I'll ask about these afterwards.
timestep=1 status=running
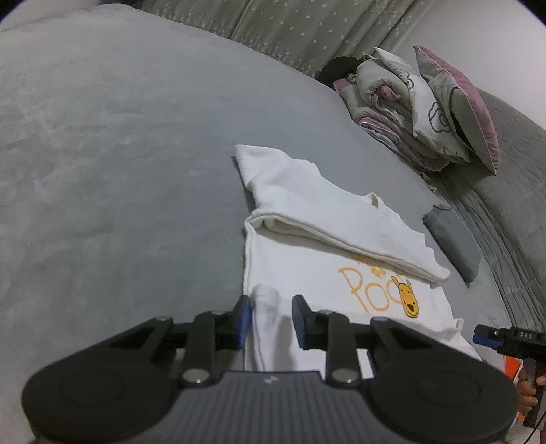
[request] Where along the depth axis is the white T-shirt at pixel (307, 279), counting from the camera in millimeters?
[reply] 218 mm
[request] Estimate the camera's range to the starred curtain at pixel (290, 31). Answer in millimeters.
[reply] 1625 mm
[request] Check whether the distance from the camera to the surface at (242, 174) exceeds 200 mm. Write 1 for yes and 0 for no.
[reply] 1
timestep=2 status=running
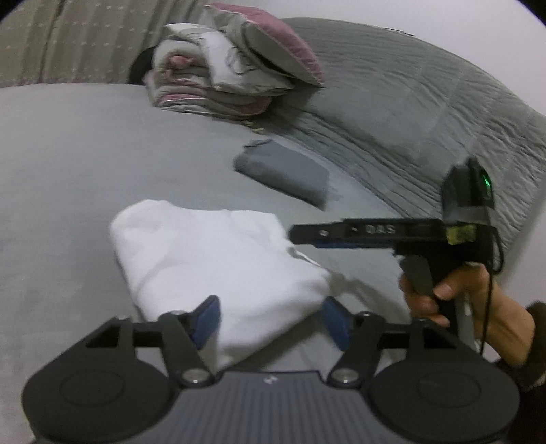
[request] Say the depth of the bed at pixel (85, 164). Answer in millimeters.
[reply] 313 mm
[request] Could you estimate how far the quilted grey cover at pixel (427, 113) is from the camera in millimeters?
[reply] 627 mm
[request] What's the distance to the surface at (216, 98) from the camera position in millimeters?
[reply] 847 mm
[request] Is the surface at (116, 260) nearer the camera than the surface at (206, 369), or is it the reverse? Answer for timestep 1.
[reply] The surface at (206, 369)
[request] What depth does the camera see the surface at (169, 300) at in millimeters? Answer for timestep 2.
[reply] 155 mm
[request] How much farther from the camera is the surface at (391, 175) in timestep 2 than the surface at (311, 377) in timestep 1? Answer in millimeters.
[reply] 646 mm
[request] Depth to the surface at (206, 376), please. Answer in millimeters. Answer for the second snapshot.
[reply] 62 mm
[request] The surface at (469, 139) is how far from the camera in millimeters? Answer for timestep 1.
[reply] 708 mm
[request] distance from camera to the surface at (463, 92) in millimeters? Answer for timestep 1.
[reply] 558 mm
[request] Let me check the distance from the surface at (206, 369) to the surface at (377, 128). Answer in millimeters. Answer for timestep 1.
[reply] 1033 mm
